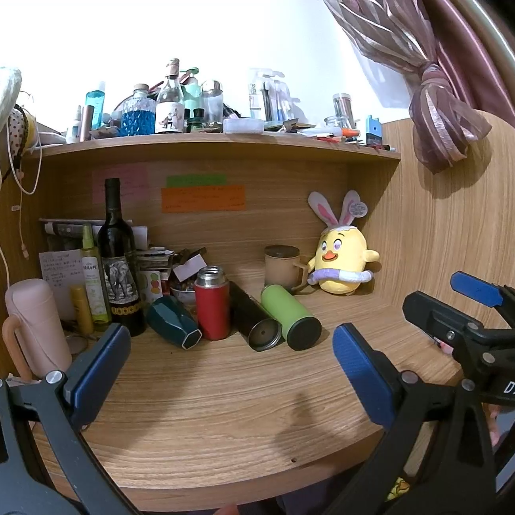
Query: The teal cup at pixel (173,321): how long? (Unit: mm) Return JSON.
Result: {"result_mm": 107}
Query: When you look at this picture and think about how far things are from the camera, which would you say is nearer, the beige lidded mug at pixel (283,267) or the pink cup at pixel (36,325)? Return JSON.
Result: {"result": "pink cup"}
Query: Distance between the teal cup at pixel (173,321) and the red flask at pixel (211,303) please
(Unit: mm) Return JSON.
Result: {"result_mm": 73}
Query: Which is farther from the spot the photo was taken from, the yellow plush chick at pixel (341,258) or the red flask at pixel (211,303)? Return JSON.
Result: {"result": "yellow plush chick"}
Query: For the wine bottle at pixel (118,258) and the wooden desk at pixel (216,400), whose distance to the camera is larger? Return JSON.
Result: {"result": "wine bottle"}
